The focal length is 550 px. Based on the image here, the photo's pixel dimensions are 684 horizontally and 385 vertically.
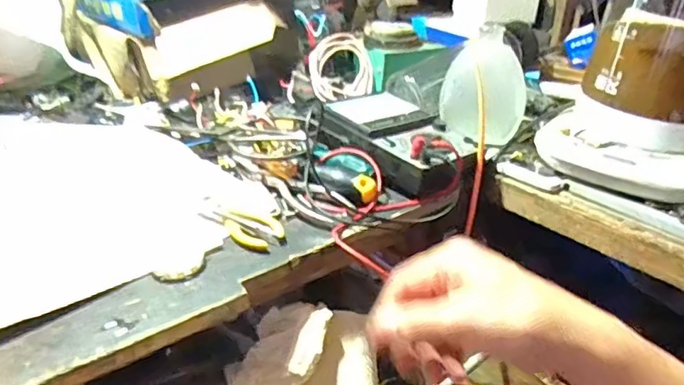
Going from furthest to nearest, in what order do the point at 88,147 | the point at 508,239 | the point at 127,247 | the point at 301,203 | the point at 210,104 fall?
the point at 508,239
the point at 210,104
the point at 88,147
the point at 301,203
the point at 127,247

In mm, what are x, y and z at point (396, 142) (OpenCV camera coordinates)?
(56, -51, 574)

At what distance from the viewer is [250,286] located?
17.49 inches

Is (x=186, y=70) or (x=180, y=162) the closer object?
(x=180, y=162)

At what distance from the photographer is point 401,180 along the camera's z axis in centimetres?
55.8

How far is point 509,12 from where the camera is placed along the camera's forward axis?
0.809 meters

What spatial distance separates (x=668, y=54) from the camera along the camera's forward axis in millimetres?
542

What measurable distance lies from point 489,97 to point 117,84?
0.493m

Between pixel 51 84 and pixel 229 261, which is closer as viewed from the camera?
pixel 229 261

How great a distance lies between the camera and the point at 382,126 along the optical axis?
23.40 inches

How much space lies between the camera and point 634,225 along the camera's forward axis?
50.7cm

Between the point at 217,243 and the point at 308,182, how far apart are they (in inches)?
4.60

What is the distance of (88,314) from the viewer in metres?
0.404

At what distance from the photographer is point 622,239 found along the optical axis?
506 millimetres

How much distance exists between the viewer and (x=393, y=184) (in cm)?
57.3

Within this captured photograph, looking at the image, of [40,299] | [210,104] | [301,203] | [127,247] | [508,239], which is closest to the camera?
[40,299]

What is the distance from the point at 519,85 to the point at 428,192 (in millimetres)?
173

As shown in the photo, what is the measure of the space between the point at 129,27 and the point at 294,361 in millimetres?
460

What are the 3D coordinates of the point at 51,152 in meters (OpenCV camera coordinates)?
(-0.305, -0.042, 0.580)

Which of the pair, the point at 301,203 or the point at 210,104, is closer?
the point at 301,203

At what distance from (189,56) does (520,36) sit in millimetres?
424

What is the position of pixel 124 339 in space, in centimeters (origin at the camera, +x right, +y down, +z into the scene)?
(-15.1, 10.2, 38.6)

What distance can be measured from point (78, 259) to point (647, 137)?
55.6cm
